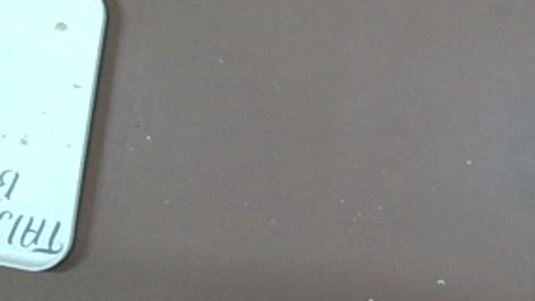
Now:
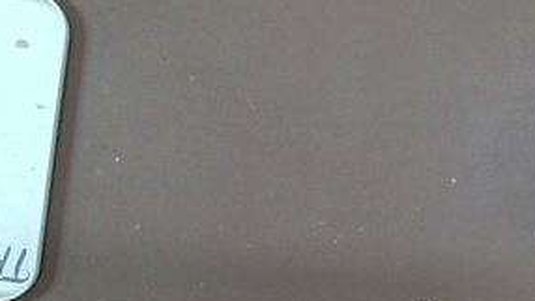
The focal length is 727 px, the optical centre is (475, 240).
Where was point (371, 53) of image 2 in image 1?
[392, 40]
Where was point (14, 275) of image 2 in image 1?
[48, 247]
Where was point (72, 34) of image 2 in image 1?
[108, 18]
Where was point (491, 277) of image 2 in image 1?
[502, 255]
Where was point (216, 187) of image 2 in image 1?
[242, 166]
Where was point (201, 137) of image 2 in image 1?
[229, 117]
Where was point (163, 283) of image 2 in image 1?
[190, 256]
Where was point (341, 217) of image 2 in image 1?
[361, 196]
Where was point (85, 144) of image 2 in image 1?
[118, 123]
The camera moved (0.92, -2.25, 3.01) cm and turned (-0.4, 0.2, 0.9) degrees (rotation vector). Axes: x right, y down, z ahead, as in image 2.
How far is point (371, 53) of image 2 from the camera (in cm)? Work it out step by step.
In image 1: (392, 40)
Lens distortion: small
With the camera's turn undone = (392, 40) rotated by (0.4, -0.2, -0.9) degrees = (386, 36)
Shift in y = 36 - 53 = -17 px
Pixels from centre = 36 - 240 = -204 px
Depth = (focal length * move down - pixels from centre * move ahead) / shift = (727 * (-2.25) - (-204) * 3.01) / (-17) = (-1635.75 - (-614.04)) / (-17) = -1021.71 / (-17) = 60.1 cm
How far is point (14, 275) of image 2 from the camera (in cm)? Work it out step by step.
In image 1: (48, 247)
Lens distortion: too large to triangulate
Depth: about 61.8 cm
